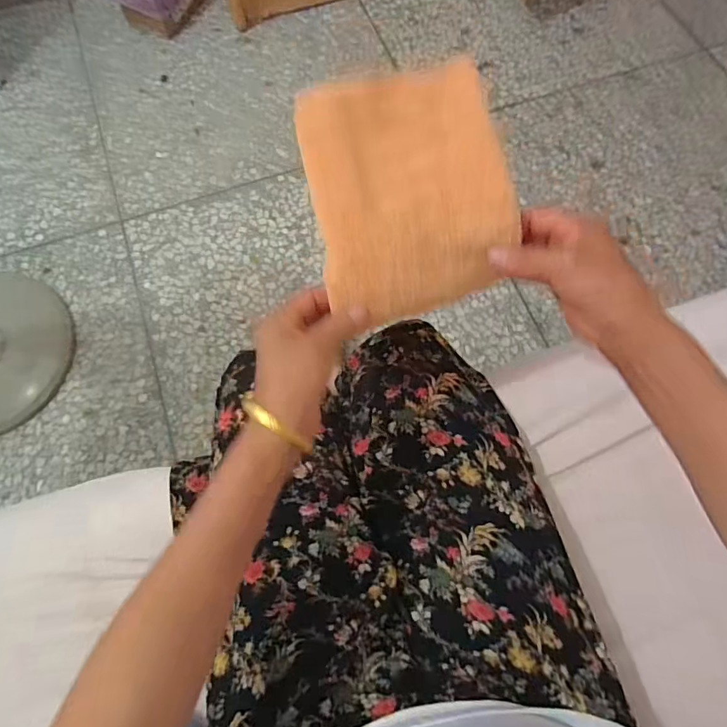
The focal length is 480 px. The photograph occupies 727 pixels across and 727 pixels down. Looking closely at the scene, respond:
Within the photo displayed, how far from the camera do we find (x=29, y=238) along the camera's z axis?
1170 millimetres

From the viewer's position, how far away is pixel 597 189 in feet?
4.072

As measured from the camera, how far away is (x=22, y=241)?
116.9 cm

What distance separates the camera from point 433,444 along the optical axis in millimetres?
477

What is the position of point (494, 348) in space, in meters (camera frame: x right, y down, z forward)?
(0.295, -0.037, 1.110)

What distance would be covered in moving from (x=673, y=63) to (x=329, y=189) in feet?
5.345

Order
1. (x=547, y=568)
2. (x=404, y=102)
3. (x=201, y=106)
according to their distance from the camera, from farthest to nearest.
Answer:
(x=201, y=106) > (x=547, y=568) > (x=404, y=102)

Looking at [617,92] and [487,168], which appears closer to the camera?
[487,168]

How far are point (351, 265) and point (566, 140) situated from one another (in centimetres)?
122.6

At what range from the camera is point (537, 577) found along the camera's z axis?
1.462ft

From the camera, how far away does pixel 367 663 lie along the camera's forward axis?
44.0cm

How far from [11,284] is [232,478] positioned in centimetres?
117.0

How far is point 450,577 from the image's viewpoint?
450 mm

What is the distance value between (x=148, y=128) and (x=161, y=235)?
14.33 inches

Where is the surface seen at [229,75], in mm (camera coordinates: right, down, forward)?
(-396, -849, 1352)

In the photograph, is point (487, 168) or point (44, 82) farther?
point (44, 82)

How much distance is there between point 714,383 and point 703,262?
1.113 m

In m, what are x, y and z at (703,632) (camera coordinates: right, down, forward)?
(0.336, 0.265, 0.513)

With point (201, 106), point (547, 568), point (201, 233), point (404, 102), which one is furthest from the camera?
point (201, 106)

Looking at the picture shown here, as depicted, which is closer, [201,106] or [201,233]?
[201,233]

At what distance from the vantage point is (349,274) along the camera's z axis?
350 millimetres

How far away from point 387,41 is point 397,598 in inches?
60.37

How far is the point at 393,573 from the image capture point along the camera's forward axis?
0.449m
